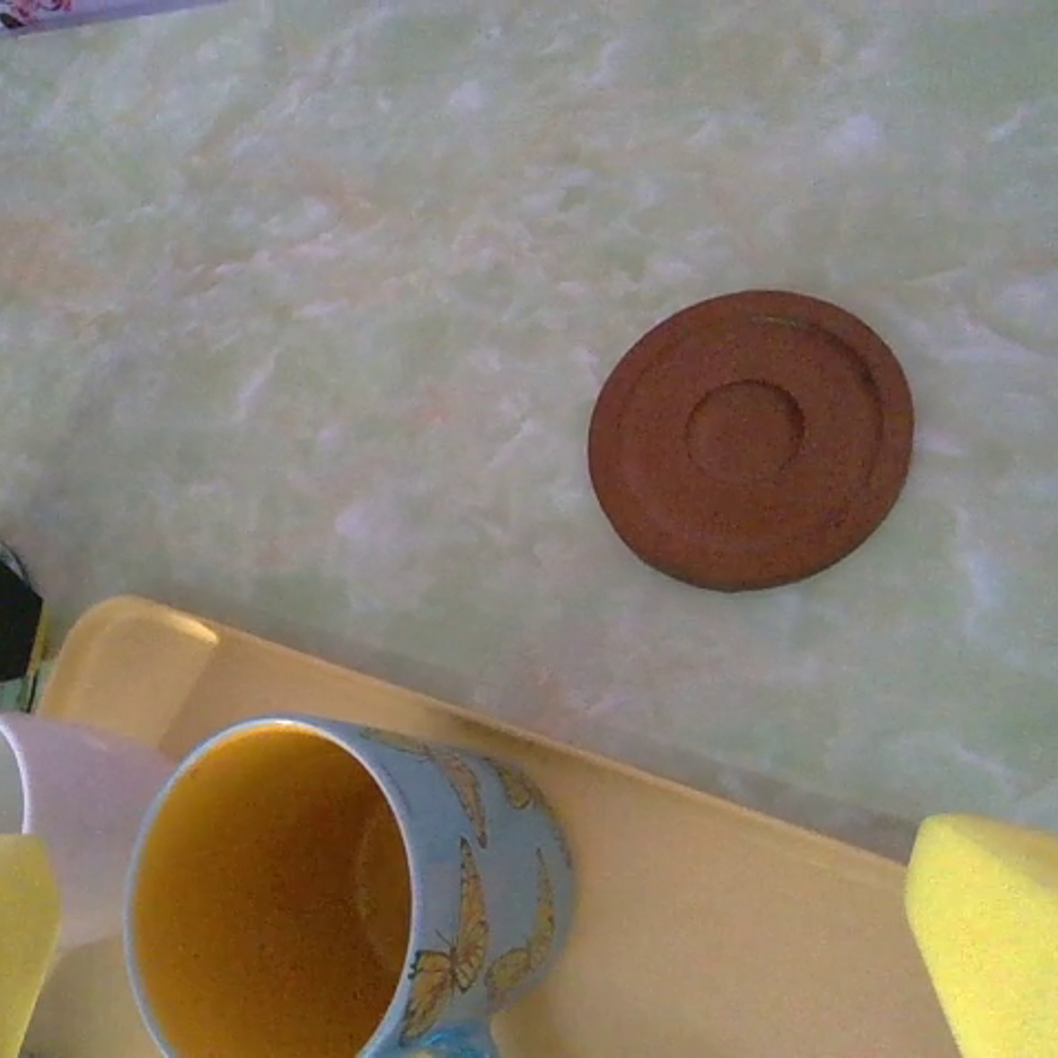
What would you say the width of the brown coaster is in cm?
The width of the brown coaster is 10.8 centimeters.
distance from the brown coaster at <754, 424> to the cup at <353, 891> in cm?
The brown coaster at <754, 424> and the cup at <353, 891> are 21.6 centimeters apart.
